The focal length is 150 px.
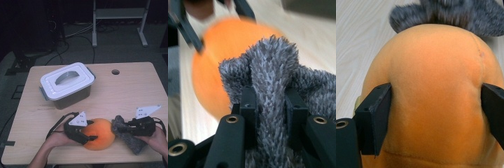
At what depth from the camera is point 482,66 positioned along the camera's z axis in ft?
0.300

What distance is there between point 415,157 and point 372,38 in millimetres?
228

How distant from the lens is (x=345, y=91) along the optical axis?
200mm

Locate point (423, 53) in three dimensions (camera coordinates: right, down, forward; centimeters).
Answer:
(0.2, -1.7, 8.7)

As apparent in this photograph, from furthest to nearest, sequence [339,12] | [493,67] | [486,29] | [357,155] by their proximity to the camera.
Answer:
[339,12] → [486,29] → [493,67] → [357,155]

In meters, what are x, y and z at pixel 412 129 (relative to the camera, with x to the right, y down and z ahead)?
(-0.004, 0.024, 0.080)

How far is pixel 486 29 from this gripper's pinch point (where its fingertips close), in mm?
130

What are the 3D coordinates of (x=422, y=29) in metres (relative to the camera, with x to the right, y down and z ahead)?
(0.002, -0.036, 0.101)

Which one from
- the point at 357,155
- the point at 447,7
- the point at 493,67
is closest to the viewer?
the point at 357,155

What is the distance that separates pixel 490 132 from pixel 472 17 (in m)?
0.128

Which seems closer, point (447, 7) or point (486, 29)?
point (447, 7)

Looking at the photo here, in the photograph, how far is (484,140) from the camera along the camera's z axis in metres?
0.078

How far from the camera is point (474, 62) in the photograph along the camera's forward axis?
0.292ft

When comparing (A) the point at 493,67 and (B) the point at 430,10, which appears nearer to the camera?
(A) the point at 493,67

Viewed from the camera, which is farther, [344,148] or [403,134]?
[403,134]

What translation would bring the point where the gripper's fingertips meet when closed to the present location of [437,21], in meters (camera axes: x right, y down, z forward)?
(0.005, -0.068, 0.033)

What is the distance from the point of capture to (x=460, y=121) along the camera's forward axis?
0.256 ft

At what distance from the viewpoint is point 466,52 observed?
91 mm

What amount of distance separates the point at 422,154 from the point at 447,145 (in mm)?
14

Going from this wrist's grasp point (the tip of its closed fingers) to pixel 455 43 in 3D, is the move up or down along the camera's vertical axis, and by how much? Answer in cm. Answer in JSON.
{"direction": "up", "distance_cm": 3.3}

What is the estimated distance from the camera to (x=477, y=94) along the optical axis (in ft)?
0.277

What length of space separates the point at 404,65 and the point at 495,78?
5.9cm

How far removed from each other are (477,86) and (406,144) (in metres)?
0.051

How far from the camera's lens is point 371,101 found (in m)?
0.070

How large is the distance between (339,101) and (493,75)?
0.585 ft

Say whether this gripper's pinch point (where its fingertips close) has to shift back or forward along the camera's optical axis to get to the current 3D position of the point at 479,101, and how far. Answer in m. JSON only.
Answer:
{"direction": "back", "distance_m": 0.028}

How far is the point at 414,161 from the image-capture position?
7.9 cm
